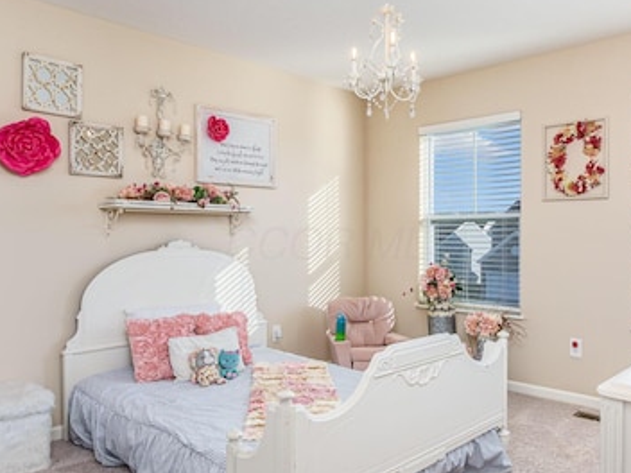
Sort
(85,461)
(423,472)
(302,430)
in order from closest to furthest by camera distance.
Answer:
(302,430) < (423,472) < (85,461)

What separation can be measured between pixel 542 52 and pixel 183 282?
10.4ft

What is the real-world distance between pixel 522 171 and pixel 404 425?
105 inches

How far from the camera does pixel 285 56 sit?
4159 mm

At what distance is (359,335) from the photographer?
4331 millimetres

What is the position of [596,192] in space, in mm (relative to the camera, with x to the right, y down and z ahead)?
(2030, -316, 3773)

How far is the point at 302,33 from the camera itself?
12.1 ft

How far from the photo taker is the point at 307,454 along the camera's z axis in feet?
6.17

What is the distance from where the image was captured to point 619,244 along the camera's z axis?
3.66 m

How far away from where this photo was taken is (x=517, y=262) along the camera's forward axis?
14.0 feet

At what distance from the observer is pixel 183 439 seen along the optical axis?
2.38 m

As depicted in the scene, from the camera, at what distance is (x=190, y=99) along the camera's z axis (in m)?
3.98

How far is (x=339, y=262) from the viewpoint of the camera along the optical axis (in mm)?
5035

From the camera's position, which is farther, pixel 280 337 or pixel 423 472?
pixel 280 337

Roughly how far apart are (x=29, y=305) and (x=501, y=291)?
3.44 metres

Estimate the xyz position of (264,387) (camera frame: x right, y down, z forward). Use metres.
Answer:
(-0.27, 0.83, 2.94)

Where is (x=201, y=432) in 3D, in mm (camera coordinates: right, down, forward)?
(-500, 870, 2387)

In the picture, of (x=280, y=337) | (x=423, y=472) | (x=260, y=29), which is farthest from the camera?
(x=280, y=337)

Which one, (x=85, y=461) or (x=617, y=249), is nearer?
(x=85, y=461)

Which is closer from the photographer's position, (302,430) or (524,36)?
(302,430)

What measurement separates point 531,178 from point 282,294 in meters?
2.23

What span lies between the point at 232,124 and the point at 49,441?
2.46 m

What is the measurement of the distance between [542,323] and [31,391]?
136 inches
